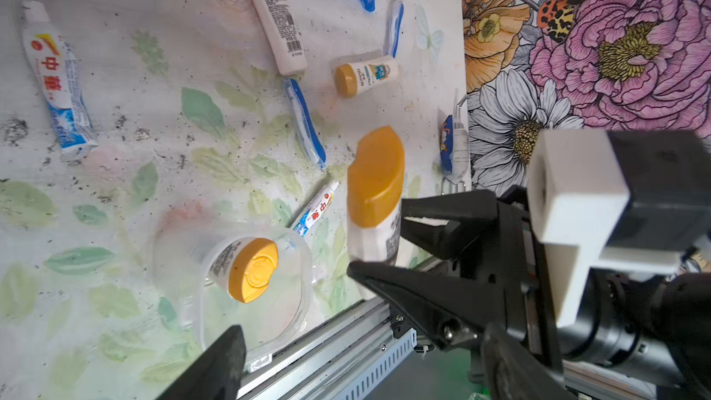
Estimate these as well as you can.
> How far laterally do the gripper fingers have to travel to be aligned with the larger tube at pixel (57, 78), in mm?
Should be 217 millimeters left.
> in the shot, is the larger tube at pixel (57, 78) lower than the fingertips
No.
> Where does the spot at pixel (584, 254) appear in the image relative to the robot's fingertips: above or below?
The spot at pixel (584, 254) appears above the robot's fingertips in the image.
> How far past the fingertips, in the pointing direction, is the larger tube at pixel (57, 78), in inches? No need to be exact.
6 inches along the approach axis.
